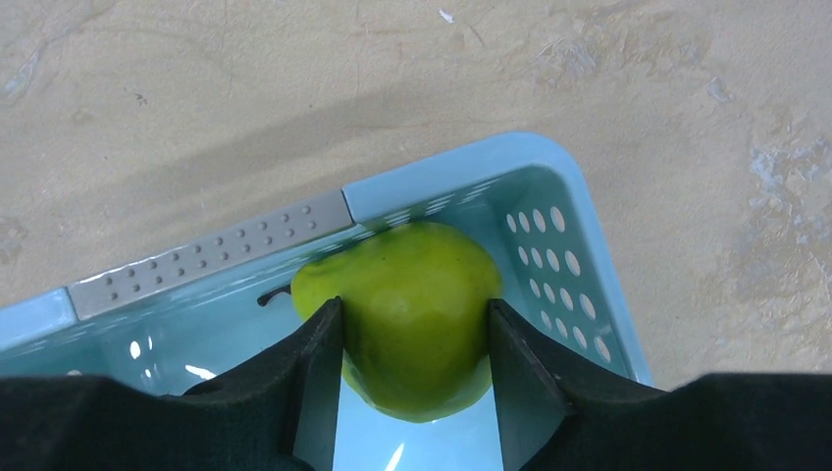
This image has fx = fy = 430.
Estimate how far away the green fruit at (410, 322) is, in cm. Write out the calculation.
Real size ≈ 6.1 cm
Opposite edges: (375, 237), (449, 414)
Size in the image = √((449 − 375)² + (414 − 237)²) = 192 px
Distance from the camera = focal length × real size ÷ size in the image = 430 × 6.1 ÷ 192 = 13.7 cm
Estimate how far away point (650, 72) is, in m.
0.207
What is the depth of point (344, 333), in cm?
11.8
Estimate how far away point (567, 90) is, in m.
0.205
